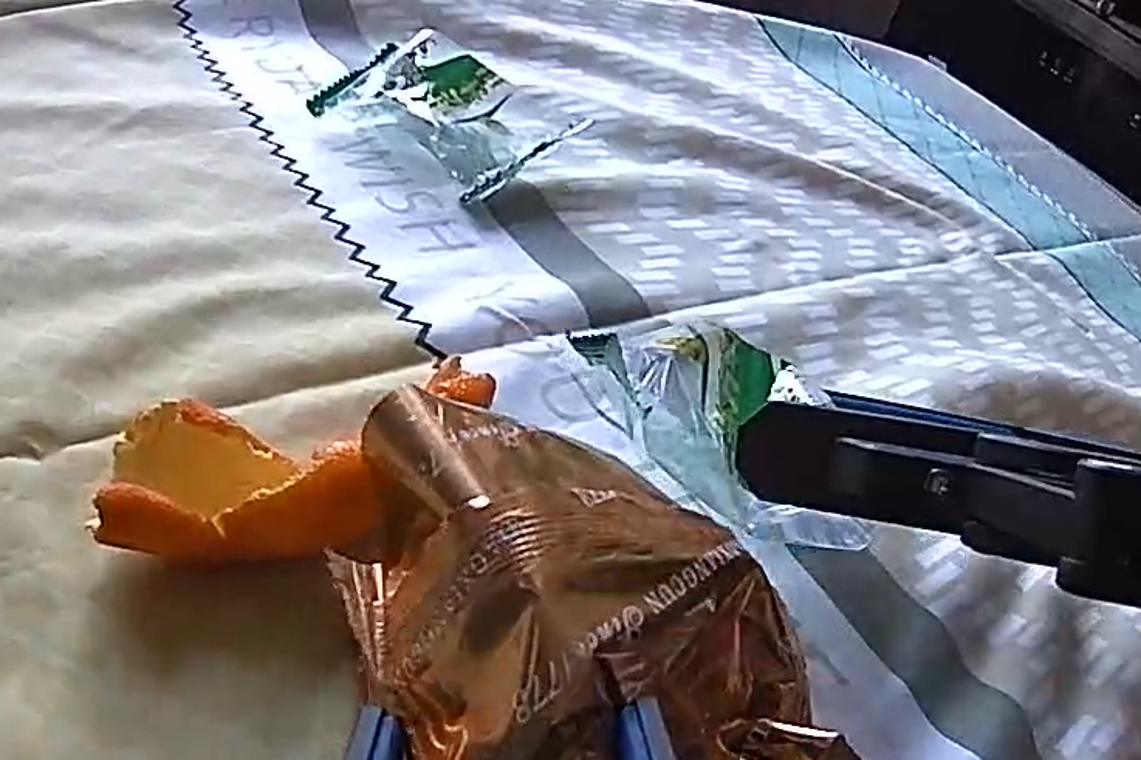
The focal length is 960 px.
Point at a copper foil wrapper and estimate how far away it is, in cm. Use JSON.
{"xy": [541, 593], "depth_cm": 12.0}
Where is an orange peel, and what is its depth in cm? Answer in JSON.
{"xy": [197, 488], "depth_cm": 16.1}
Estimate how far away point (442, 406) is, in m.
0.145
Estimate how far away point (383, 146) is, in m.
0.299
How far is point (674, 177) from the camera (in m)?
0.332
